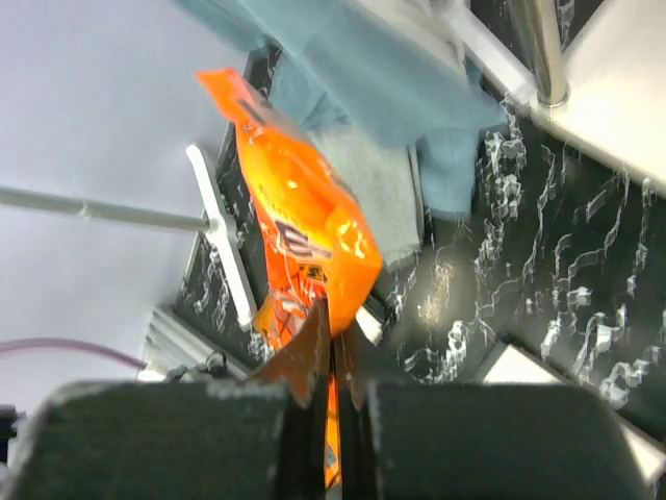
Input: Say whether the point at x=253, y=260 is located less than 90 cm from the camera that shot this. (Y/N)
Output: Y.
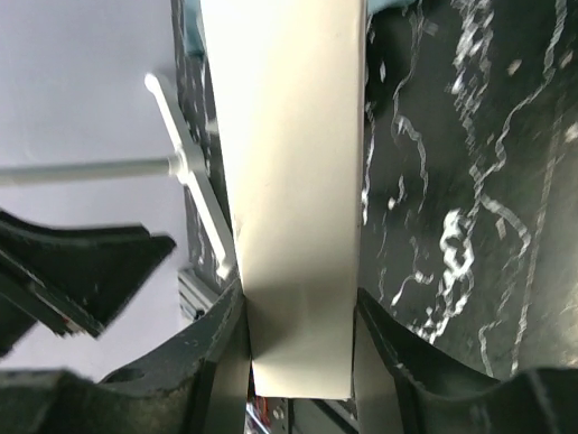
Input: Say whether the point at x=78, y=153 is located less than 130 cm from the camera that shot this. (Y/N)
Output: Y.
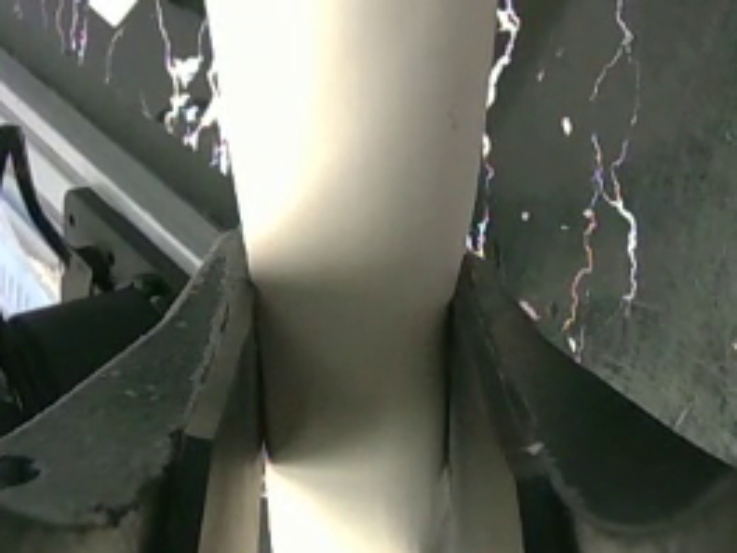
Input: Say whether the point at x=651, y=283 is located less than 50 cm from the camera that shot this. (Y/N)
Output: Y.
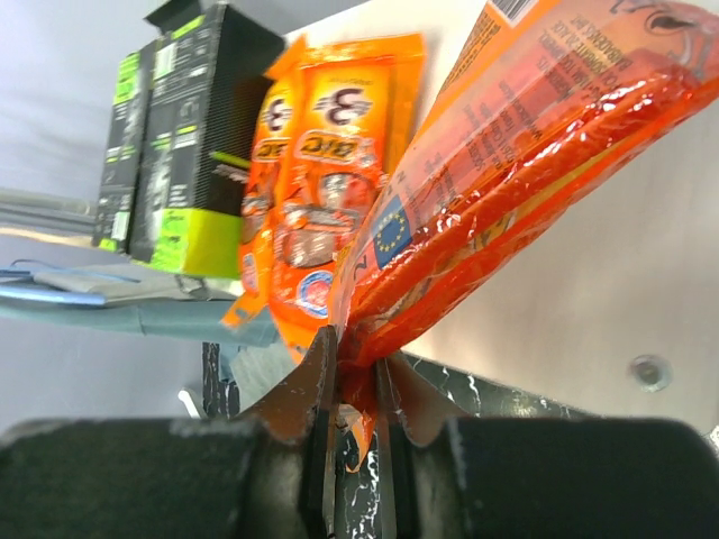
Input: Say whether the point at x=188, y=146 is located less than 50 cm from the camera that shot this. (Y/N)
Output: Y.
